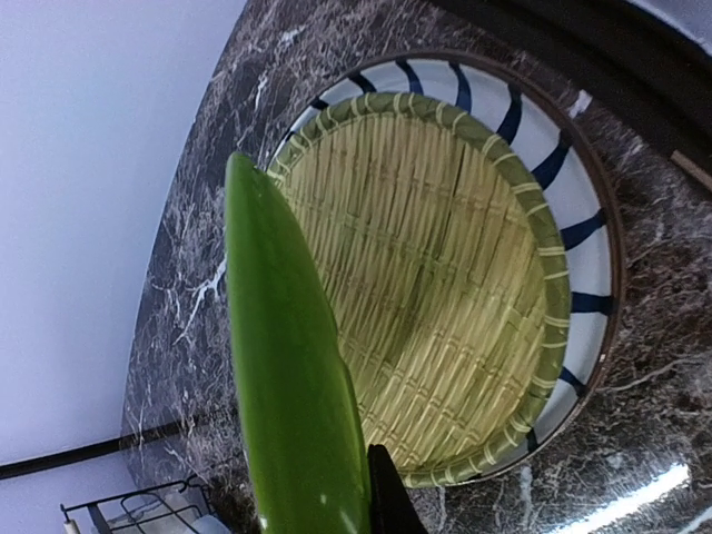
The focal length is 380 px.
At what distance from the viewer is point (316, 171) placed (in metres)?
0.183

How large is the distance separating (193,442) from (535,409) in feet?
1.430

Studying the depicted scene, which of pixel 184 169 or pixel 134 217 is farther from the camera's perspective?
pixel 134 217

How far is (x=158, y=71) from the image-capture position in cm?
31.6

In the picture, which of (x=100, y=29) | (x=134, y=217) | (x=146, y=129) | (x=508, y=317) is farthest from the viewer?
(x=134, y=217)

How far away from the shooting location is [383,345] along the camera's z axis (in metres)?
0.171

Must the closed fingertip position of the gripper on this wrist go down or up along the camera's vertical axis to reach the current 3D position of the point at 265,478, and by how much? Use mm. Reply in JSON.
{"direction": "up", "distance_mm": 17}

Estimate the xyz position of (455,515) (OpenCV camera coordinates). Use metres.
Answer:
(0.028, 0.062, 0.079)

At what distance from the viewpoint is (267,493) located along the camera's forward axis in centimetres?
5.5

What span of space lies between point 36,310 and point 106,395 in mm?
344

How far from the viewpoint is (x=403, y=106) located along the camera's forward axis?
137 mm

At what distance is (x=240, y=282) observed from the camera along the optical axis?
0.230ft

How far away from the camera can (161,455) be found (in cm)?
53.4

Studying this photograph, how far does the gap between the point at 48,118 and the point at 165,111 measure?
12.8 centimetres

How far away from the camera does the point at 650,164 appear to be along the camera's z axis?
0.369 feet

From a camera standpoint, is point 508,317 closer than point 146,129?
Yes

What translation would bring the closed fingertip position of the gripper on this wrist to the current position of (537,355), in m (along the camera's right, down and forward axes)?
(0.063, -0.023, 0.020)

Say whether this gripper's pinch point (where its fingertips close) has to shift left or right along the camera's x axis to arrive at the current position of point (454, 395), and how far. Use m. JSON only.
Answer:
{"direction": "right", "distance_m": 0.043}

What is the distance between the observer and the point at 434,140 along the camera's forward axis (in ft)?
0.449

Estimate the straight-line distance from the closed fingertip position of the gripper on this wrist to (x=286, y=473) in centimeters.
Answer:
4.3

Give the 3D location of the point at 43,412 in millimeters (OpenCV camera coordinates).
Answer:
(-630, 301, 583)

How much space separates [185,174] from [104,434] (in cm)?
82.8

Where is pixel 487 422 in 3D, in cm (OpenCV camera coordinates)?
(5.3, 5.8, 12.9)

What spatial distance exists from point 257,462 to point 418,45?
200mm

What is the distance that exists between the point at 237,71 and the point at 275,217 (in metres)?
0.276

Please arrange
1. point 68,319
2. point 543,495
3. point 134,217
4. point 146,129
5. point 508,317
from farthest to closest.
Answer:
point 68,319
point 134,217
point 146,129
point 543,495
point 508,317

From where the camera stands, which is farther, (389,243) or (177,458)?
(177,458)
